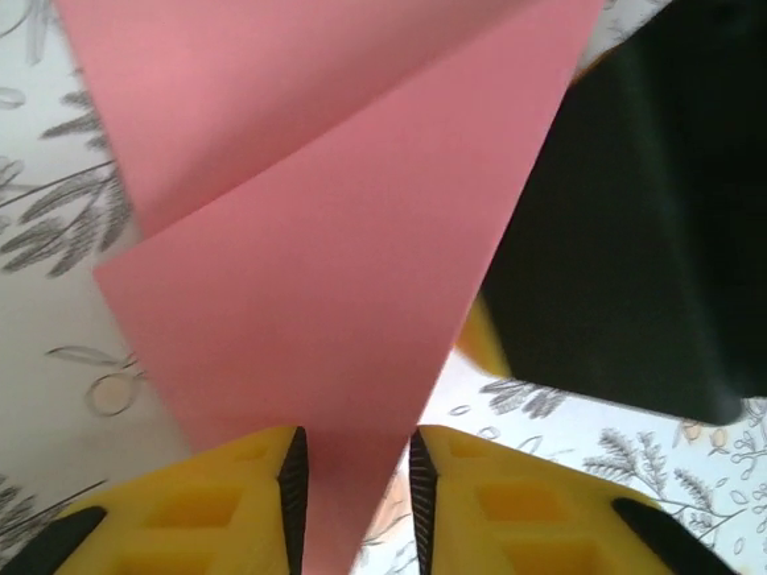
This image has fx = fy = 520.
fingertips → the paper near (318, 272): 3.3 centimetres
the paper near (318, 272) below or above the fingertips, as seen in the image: above
